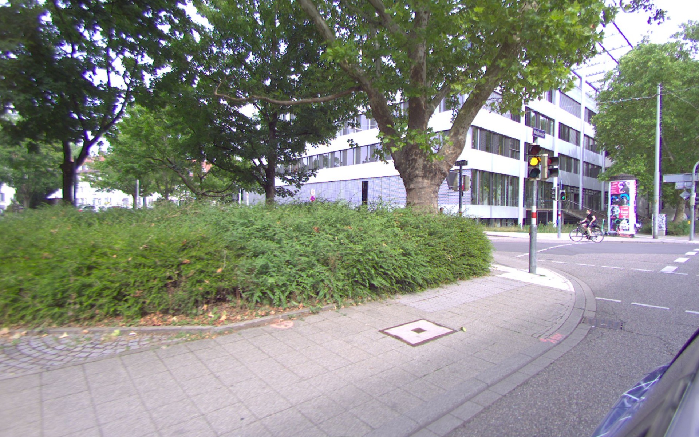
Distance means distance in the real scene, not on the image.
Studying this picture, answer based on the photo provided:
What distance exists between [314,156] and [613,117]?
37.2 meters

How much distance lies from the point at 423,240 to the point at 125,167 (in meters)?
22.0

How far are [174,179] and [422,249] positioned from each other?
31503 mm

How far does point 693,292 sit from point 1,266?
1132cm

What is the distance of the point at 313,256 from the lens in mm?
5688

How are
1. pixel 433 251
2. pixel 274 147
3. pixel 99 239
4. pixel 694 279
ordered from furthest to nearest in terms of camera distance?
pixel 274 147 → pixel 694 279 → pixel 433 251 → pixel 99 239

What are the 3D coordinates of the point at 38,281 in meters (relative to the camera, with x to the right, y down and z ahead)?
(-3.55, 0.75, 4.19)

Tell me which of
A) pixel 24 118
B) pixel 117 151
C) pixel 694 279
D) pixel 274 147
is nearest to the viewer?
pixel 694 279

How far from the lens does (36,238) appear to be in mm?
4759

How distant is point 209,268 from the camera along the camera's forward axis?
15.7ft

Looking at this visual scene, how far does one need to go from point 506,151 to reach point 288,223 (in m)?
35.2

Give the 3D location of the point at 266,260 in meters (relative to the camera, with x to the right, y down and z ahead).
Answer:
(-1.10, 0.63, 5.07)

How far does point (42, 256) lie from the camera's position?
4.68 m

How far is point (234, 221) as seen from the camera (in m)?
6.27

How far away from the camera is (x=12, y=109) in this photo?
10.1m

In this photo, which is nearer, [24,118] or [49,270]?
[49,270]

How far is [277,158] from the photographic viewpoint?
1880cm

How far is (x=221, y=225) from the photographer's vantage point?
604 centimetres

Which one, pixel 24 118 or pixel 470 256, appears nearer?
pixel 470 256

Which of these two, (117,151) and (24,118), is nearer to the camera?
(24,118)

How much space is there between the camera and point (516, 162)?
121ft

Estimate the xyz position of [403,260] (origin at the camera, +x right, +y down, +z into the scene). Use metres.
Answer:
(0.98, 0.74, 6.08)

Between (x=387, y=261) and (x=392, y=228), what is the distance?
2.55 feet
